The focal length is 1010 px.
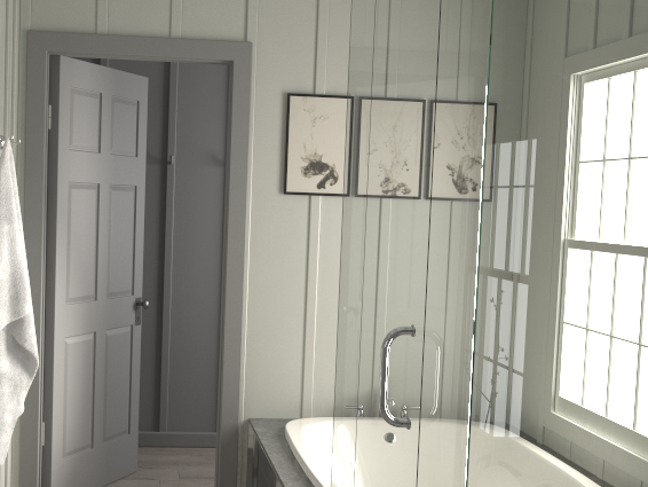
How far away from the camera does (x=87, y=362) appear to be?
4.84 m

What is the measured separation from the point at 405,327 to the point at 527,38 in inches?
27.2

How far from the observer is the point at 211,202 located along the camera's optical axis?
5935mm

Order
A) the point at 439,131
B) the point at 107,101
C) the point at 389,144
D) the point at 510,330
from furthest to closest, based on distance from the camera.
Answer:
the point at 107,101, the point at 389,144, the point at 439,131, the point at 510,330

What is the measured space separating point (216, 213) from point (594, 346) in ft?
13.8

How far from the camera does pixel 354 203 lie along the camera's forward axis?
2878 mm

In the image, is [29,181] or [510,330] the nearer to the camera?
[510,330]

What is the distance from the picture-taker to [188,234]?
5915mm

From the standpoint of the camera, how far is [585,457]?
75.3 inches

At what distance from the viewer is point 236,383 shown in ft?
15.3

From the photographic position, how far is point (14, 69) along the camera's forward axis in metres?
4.20

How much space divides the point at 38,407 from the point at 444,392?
9.70 feet

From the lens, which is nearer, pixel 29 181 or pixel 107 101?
pixel 29 181

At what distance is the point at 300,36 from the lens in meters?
4.67

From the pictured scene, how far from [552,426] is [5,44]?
9.48 ft

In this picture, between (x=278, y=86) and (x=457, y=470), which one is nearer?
(x=457, y=470)

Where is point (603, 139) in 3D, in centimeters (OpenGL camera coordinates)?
(50, 19, -189)

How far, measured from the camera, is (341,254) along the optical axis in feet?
9.92

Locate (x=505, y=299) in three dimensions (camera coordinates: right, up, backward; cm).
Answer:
(33, -10, -187)

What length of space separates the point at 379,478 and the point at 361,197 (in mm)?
767

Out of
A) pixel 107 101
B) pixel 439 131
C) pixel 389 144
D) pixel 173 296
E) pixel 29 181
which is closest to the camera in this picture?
pixel 439 131

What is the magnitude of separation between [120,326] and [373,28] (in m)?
2.85

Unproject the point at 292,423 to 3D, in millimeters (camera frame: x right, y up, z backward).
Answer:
(-142, -801, -4489)
